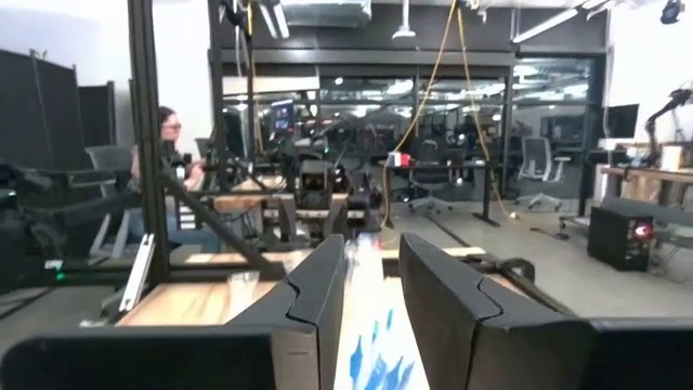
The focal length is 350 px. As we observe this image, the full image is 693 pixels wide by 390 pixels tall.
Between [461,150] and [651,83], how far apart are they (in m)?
2.256

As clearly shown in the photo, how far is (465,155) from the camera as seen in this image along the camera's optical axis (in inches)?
185.23

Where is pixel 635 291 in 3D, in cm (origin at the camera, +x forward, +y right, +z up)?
(264.9, 220.5, -75.6)

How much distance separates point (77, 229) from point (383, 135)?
4326mm

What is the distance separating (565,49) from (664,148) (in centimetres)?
230.5

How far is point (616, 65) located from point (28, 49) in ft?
20.381

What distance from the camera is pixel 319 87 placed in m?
4.844

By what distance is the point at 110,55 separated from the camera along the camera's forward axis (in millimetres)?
3260

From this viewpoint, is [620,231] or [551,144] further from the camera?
[551,144]

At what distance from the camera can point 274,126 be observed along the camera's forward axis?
133.83 inches

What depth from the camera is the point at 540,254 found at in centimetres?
345.2

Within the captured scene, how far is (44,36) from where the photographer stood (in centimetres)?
264.1

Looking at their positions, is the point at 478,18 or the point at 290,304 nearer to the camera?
the point at 290,304

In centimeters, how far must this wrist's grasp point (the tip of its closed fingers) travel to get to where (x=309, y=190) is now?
51.5

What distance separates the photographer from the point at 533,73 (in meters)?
4.798

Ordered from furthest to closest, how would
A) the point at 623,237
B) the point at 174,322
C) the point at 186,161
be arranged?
the point at 623,237
the point at 186,161
the point at 174,322

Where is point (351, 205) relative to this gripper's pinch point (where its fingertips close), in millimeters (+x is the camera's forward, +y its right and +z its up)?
(500, 0, -3)

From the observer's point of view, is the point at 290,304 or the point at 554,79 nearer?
the point at 290,304

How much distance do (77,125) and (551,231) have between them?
4916 mm

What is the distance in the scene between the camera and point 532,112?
4877 millimetres

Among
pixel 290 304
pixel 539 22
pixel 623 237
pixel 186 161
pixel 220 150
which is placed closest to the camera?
pixel 290 304

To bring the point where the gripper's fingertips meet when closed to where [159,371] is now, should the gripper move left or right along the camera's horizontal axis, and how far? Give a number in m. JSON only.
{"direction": "left", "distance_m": 0.028}

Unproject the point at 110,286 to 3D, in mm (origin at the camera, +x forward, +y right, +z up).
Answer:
(731, -490, -197)

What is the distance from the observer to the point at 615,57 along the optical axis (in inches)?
180.48

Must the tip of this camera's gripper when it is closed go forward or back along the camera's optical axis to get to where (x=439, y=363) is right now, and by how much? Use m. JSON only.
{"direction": "back", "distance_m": 0.032}

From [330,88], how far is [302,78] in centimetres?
41.0

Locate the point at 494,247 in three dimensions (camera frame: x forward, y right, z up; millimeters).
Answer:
(3640, 1547, -569)
